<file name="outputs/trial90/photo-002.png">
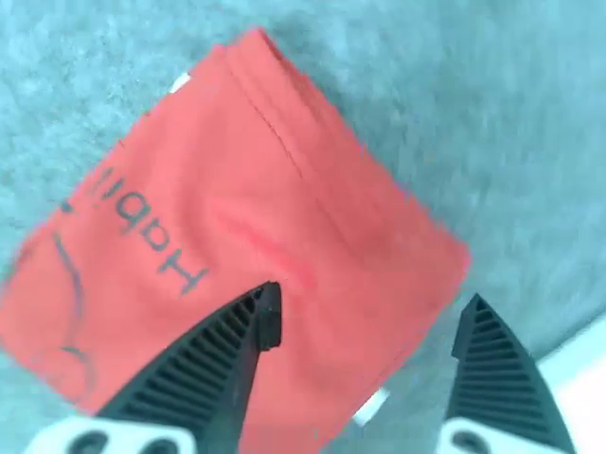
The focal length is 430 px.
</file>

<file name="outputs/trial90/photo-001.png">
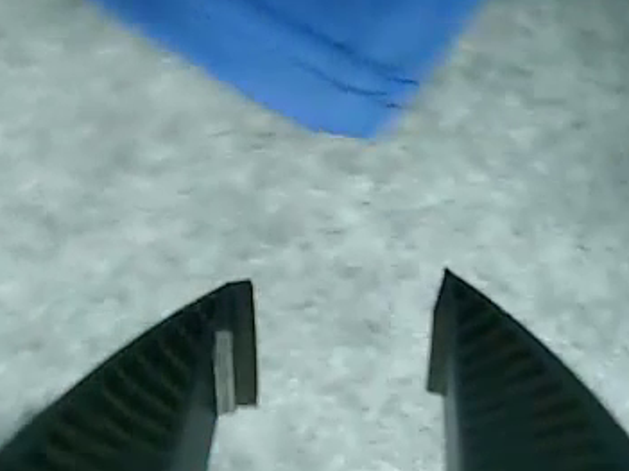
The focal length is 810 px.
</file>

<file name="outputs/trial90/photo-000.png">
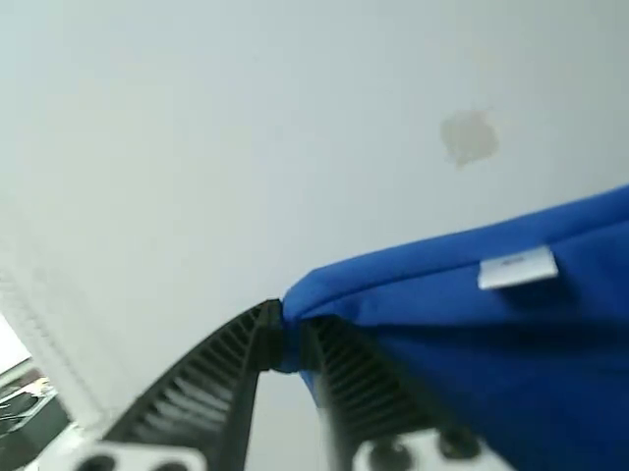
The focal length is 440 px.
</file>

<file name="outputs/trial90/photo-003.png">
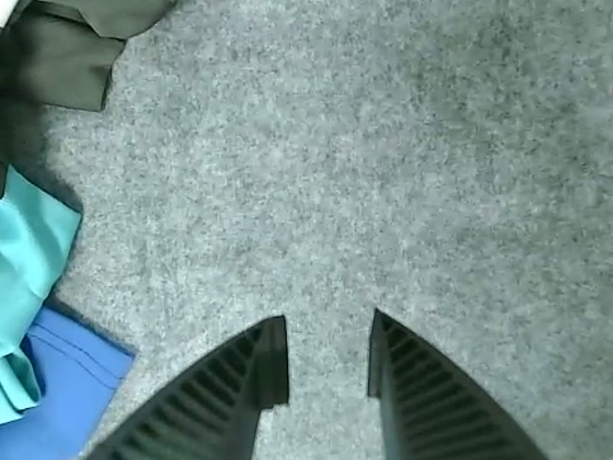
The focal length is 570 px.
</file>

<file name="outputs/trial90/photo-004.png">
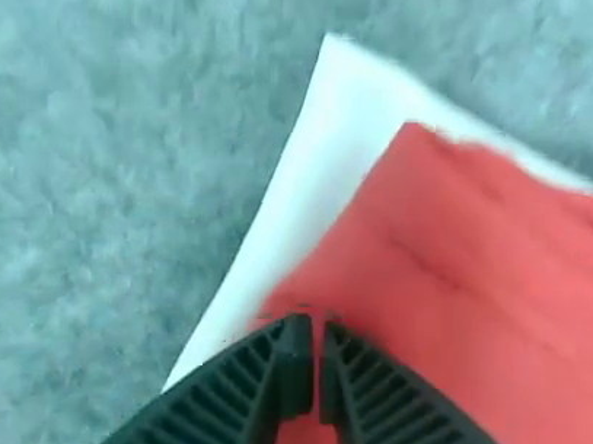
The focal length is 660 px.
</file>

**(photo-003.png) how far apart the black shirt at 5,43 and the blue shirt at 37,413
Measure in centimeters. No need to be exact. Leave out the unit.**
15

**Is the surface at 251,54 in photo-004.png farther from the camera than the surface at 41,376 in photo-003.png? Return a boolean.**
false

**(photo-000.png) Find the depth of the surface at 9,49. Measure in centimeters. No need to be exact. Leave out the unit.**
53

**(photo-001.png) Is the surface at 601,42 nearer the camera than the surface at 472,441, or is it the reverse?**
surface at 472,441

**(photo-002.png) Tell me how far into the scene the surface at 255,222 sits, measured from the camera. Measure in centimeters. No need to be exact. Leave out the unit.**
18

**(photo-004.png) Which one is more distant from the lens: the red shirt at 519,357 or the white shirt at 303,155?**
white shirt

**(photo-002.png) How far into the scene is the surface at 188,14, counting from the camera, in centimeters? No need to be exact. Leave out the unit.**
19

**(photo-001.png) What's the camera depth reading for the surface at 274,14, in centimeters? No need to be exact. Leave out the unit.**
17

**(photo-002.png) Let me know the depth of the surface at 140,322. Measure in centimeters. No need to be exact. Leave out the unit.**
18

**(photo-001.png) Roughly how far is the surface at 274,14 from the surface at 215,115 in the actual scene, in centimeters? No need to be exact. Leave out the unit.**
3

